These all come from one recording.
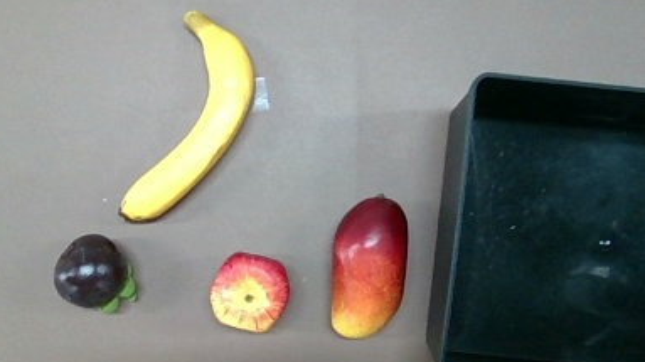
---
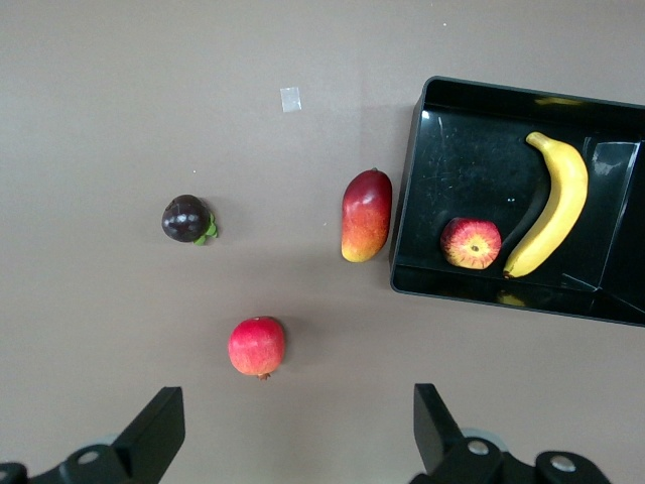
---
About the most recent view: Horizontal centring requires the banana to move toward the left.
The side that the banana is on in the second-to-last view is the left.
